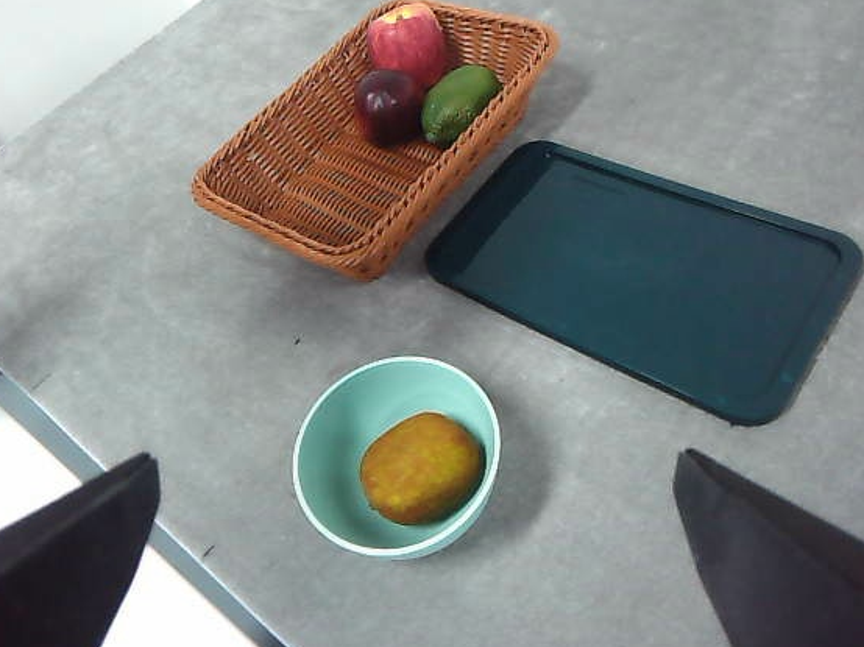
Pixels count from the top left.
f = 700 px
Prompt: Where should a highlight box go to cover the tray located at <654, 278>, left or right?
A: left
B: right
Response: B

Prompt: Where would you grab the tray located at <654, 278>, its left or right side, to pull it in toward the middle of the image?
A: left
B: right
Response: A

